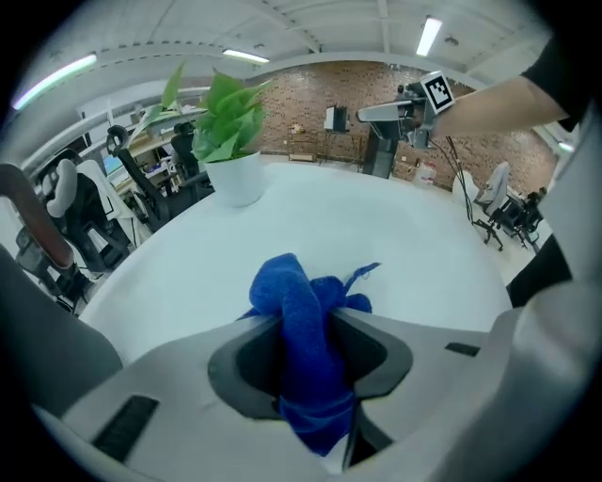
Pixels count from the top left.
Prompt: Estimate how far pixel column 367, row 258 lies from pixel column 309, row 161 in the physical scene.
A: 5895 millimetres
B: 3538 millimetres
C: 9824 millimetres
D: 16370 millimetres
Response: B

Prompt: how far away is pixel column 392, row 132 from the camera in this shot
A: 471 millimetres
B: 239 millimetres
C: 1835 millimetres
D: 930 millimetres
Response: B

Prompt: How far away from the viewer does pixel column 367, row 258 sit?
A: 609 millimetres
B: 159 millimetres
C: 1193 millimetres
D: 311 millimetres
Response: B

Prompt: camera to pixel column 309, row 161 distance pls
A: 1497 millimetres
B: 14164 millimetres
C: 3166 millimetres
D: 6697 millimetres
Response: C

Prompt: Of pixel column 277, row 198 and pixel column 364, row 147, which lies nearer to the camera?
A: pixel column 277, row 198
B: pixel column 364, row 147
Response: A

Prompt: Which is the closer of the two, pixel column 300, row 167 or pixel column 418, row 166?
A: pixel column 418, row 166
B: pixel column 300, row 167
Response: B

